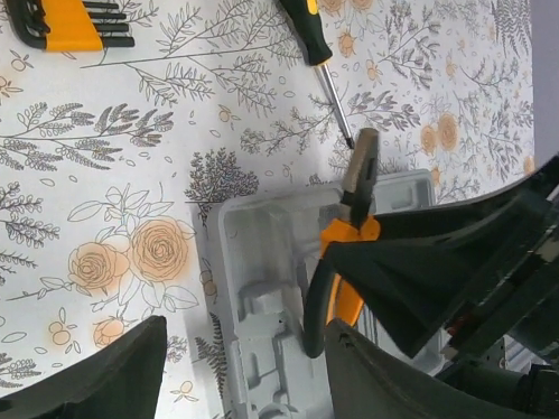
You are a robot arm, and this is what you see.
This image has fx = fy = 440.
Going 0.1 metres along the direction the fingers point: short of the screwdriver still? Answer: Yes
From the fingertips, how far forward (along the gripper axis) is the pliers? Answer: 0.091 metres
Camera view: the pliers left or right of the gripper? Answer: Right
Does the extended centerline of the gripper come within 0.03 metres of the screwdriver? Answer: No
